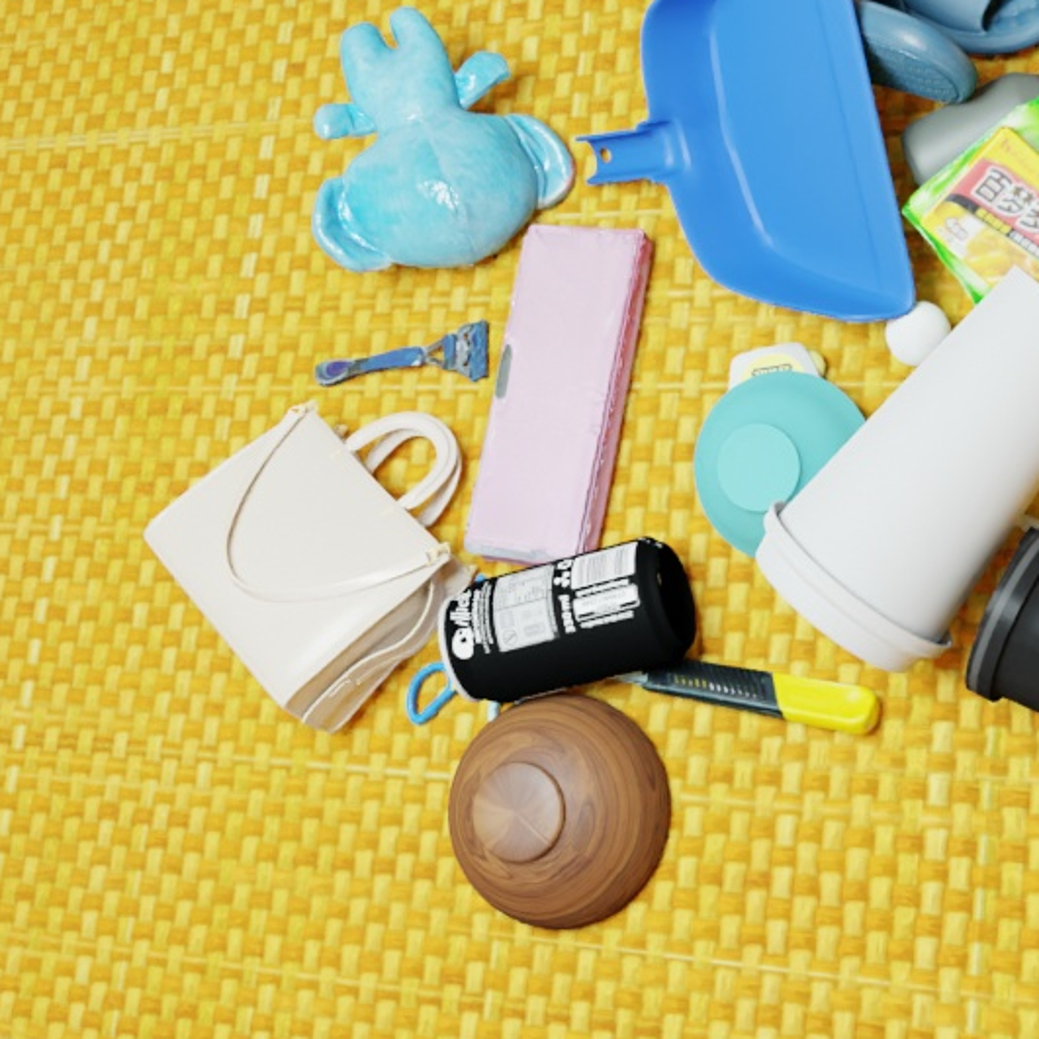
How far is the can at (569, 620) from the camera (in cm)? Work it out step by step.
Edges: (442, 655), (694, 597)
Actual size across the view: about 16.2 cm
Size in the image = sqrt((694 - 442)^2 + (655 - 597)^2) = 259 px
Focal length: about 1800 px
Distance from the camera = focal length * actual size / size in the image = 1800 * 16.2 / 259 = 112.6 cm
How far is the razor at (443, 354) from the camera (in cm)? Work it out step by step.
Edges: (316, 382), (489, 338)
Actual size across the view: about 12.5 cm
Size in the image = sqrt((489 - 316)^2 + (382 - 338)^2) = 179 px
Distance from the camera = focal length * actual size / size in the image = 1800 * 12.5 / 179 = 125.7 cm
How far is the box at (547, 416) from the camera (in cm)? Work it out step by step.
Edges: (595, 226), (526, 565)
Actual size across the view: about 22.9 cm
Size in the image = sqrt((595 - 526)^2 + (565 - 226)^2) = 346 px
Distance from the camera = focal length * actual size / size in the image = 1800 * 22.9 / 346 = 119.1 cm
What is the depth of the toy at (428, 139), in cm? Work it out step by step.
Edges: (413, 7), (413, 266)
Actual size across the view: about 17.9 cm
Size in the image = 266 - 7 = 259 px
Distance from the camera = focal length * actual size / size in the image = 1800 * 17.9 / 259 = 124.4 cm
